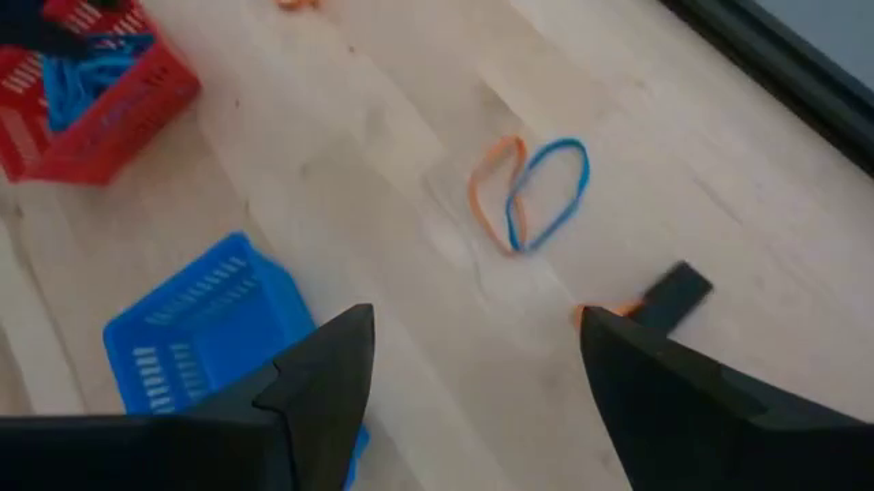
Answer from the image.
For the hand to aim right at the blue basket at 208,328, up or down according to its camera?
down
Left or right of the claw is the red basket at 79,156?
left
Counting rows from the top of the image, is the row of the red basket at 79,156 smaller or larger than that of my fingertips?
smaller
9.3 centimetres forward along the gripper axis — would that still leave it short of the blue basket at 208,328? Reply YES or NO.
YES
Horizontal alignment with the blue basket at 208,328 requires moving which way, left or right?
left
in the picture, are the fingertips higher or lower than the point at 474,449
higher
